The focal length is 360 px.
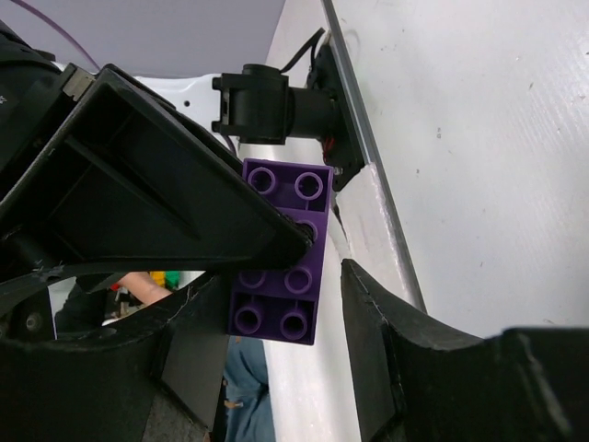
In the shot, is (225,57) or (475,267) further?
(225,57)

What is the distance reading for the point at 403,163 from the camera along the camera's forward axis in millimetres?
354

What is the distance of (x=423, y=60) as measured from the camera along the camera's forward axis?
323 millimetres

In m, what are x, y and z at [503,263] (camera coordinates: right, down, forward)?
(0.141, 0.031, 0.251)

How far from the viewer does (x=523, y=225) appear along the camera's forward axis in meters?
0.237

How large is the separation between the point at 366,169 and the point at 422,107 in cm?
9.9

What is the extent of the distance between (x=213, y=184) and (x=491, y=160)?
0.722ft

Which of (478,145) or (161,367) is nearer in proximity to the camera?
(161,367)

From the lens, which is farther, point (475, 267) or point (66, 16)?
point (66, 16)

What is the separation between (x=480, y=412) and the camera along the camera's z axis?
0.127ft

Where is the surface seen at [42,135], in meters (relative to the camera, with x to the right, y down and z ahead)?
(-0.085, -0.027, 0.117)

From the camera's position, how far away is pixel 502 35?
9.72 inches

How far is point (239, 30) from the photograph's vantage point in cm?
67.8

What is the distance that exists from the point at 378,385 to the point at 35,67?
0.571 feet

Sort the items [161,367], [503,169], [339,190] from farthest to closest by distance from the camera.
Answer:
[339,190] → [503,169] → [161,367]

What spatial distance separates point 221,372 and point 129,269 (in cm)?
4.5

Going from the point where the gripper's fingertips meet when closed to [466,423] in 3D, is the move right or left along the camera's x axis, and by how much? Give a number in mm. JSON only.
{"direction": "right", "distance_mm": 25}

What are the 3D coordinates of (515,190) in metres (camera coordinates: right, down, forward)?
(0.144, -0.019, 0.241)

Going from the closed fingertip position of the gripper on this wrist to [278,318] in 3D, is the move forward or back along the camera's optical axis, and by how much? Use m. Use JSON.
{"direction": "back", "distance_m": 0.020}

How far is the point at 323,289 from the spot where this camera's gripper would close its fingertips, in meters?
0.419

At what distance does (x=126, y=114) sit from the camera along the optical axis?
0.376 feet

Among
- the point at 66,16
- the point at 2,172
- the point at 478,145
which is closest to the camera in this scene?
the point at 2,172

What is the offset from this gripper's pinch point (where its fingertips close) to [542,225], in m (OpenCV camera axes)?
(0.156, -0.015, 0.075)

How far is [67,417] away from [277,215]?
0.251ft

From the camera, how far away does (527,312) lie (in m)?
0.234

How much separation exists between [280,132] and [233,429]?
95.9cm

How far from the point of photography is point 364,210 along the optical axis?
0.415 metres
